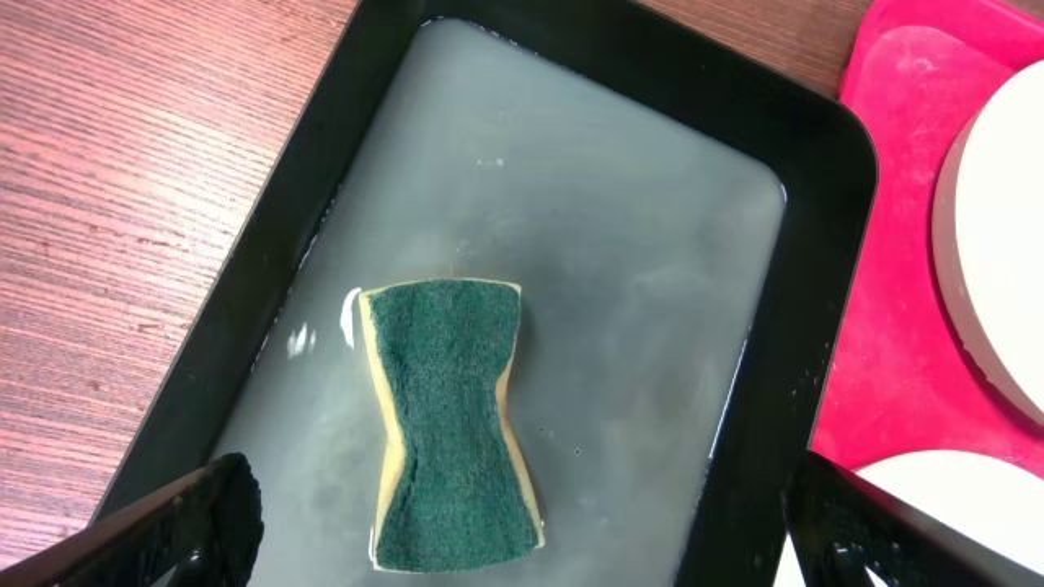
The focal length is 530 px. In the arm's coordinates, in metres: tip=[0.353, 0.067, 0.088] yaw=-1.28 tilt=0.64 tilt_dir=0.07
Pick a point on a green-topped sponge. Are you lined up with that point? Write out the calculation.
Green-topped sponge: at (449, 426)
Going straight down, the gripper lands at: (482, 439)
Offset right in the picture: about -0.011 m
Offset up in the picture: about 0.003 m
Picture right, in the arm's axes = (cos(yaw), sin(yaw)) = (cos(-1.28), sin(-1.28)) = (0.287, -0.958)
Picture up, in the arm's axes = (-sin(yaw), cos(yaw)) = (0.958, 0.287)
Move = offset right * picture right + offset up * picture up = -0.011 * (0.287, -0.958) + 0.003 * (0.958, 0.287) = (0.000, 0.011) m
Target = tip + move = (0.353, 0.067) + (0.000, 0.011) = (0.353, 0.078) m
Distance to move = sqrt(0.000^2 + 0.011^2) = 0.011 m
Lined up (within 0.02 m)? 0.011 < 0.02, so yes
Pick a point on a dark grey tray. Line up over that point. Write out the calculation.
Dark grey tray: at (816, 294)
Going straight down, the gripper lands at: (482, 439)
Offset right in the picture: about 0.121 m
Offset up in the picture: about 0.049 m
Picture right, in the arm's axes = (cos(yaw), sin(yaw)) = (cos(-1.28), sin(-1.28)) = (0.287, -0.958)
Picture up, in the arm's axes = (-sin(yaw), cos(yaw)) = (0.958, 0.287)
Move = offset right * picture right + offset up * picture up = 0.121 * (0.287, -0.958) + 0.049 * (0.958, 0.287) = (0.082, -0.102) m
Target = tip + move = (0.353, 0.067) + (0.082, -0.102) = (0.435, -0.035) m
Distance to move = sqrt(0.082^2 + (-0.102)^2) = 0.131 m
Lined up before the move (within 0.02 m)? 0.131 >= 0.02, so no
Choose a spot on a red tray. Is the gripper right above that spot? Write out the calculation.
Red tray: at (898, 98)
Going straight down, the gripper lands at: (482, 439)
Offset right in the picture: about 0.193 m
Offset up in the picture: about 0.149 m
Picture right, in the arm's axes = (cos(yaw), sin(yaw)) = (cos(-1.28), sin(-1.28)) = (0.287, -0.958)
Picture up, in the arm's axes = (-sin(yaw), cos(yaw)) = (0.958, 0.287)
Move = offset right * picture right + offset up * picture up = 0.193 * (0.287, -0.958) + 0.149 * (0.958, 0.287) = (0.198, -0.142) m
Target = tip + move = (0.353, 0.067) + (0.198, -0.142) = (0.551, -0.075) m
Distance to move = sqrt(0.198^2 + (-0.142)^2) = 0.244 m
Lined up (within 0.02 m)? 0.244 >= 0.02, so no
